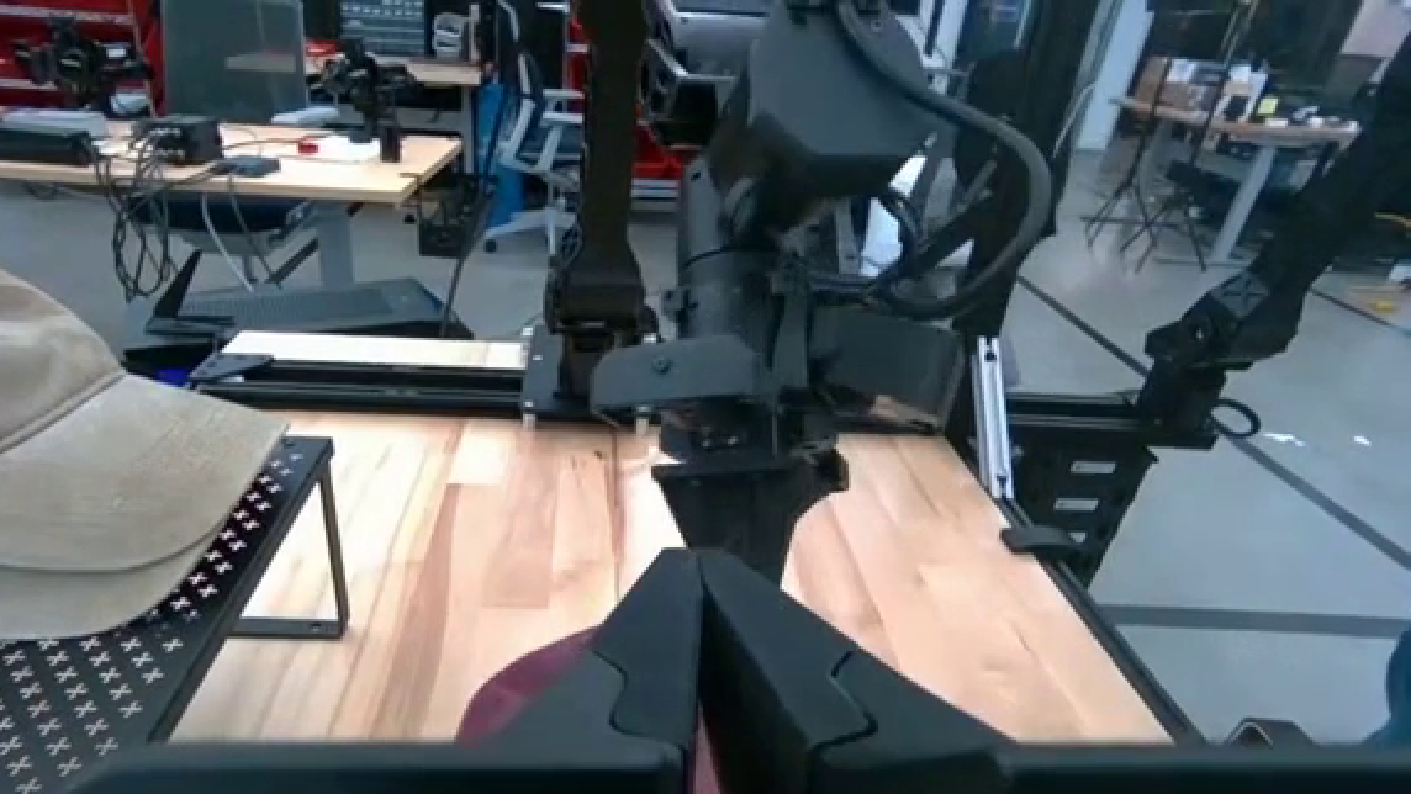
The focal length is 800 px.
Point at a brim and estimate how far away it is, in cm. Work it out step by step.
Pixel: (104, 494)
Edge pixels: (37, 434), (104, 571)
Span in pixels = √((104 − 37)² + (571 − 434)²) = 153 px
Physical span ≈ 6.1 cm
Depth = focal length × physical span ÷ span in pixels = 800 × 6.1 ÷ 153 = 31.9 cm
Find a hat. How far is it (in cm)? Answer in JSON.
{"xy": [38, 472], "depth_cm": 30.6}
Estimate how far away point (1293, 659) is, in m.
1.832
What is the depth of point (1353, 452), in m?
2.786
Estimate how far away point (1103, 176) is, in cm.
400.3
